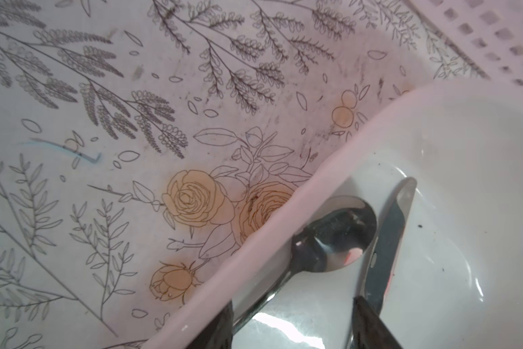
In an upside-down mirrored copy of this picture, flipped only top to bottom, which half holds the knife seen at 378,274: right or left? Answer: Right
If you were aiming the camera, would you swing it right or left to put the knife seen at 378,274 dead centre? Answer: Right
